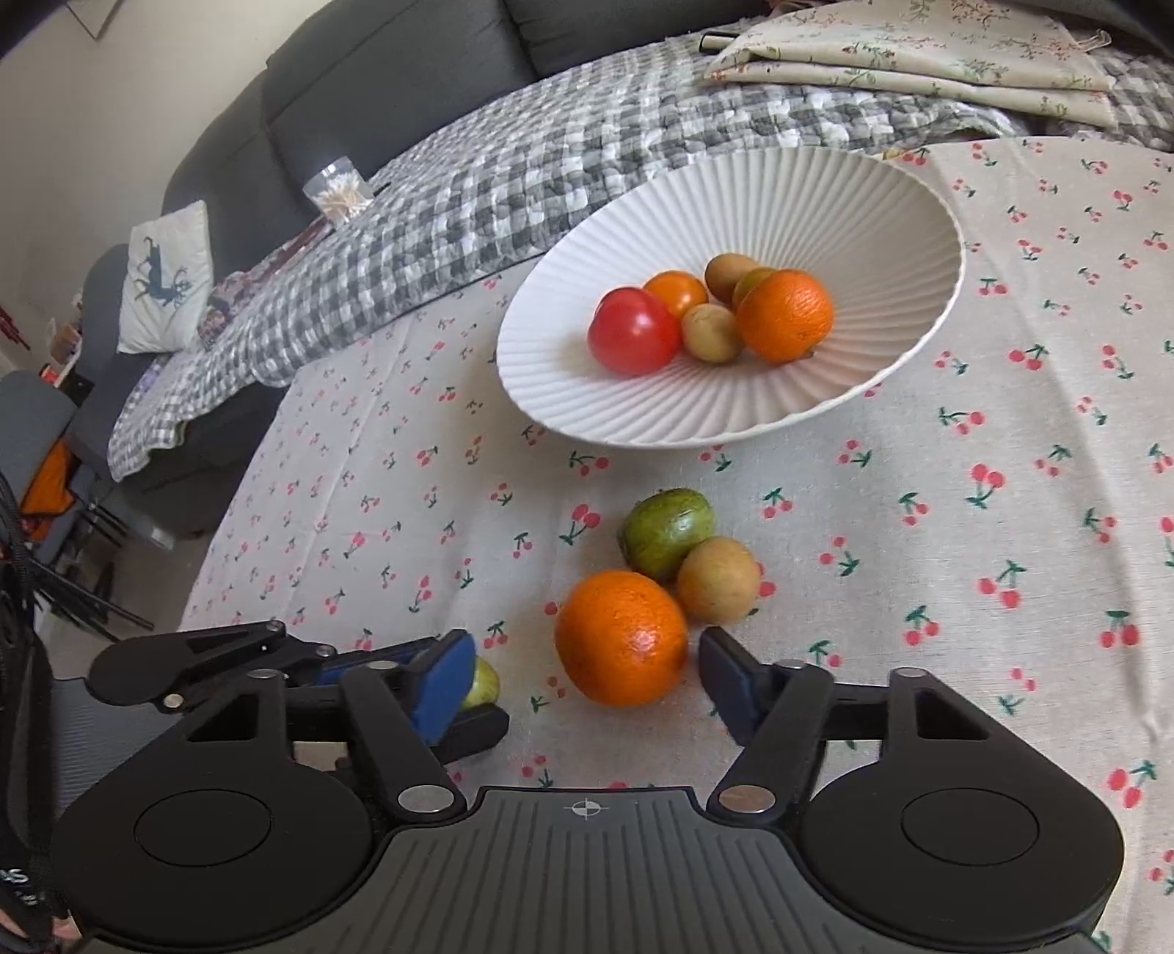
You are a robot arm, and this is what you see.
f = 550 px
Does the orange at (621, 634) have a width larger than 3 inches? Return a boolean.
False
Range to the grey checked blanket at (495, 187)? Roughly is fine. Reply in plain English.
About 15 inches from the camera.
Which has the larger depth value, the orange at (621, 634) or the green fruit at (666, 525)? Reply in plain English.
the green fruit
